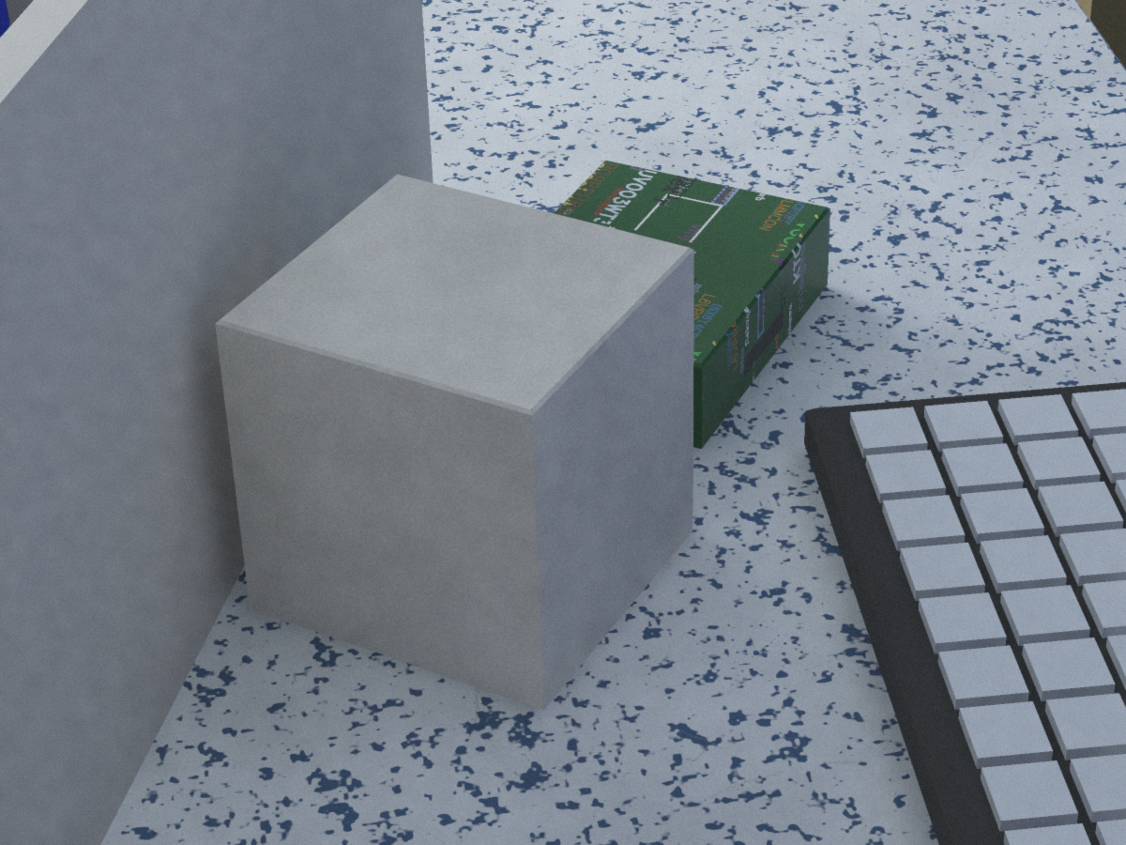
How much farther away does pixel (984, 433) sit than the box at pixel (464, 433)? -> 90mm
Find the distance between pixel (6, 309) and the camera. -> 462mm
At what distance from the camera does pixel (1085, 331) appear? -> 694mm
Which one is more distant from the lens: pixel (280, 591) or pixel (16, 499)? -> Pixel (280, 591)
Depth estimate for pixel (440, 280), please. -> 568mm
